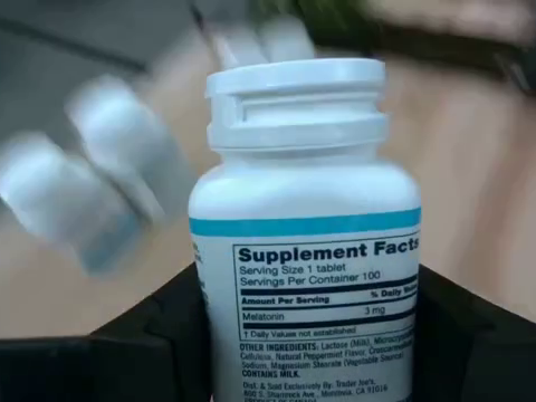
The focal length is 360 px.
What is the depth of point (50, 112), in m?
2.212
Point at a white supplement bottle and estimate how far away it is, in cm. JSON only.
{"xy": [306, 207], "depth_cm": 6.6}
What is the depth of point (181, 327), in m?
0.066
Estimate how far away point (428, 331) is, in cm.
7.4
